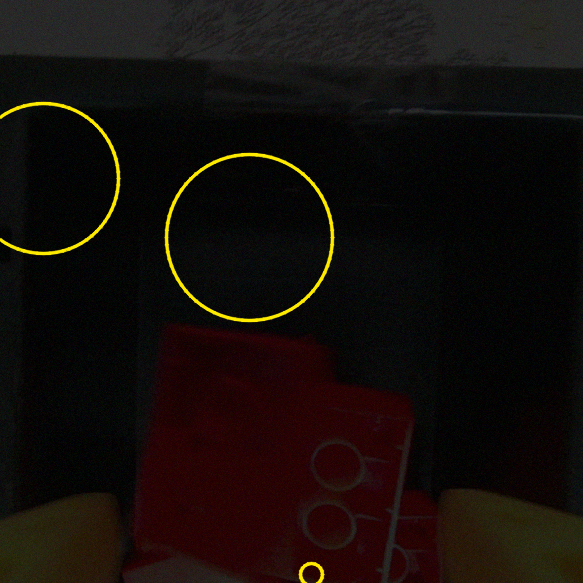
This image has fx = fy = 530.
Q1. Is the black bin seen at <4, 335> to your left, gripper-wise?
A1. yes

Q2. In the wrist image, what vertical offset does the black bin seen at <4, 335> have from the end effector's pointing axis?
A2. 0.028 metres up

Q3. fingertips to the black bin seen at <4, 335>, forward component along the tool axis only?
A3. 0.016 metres

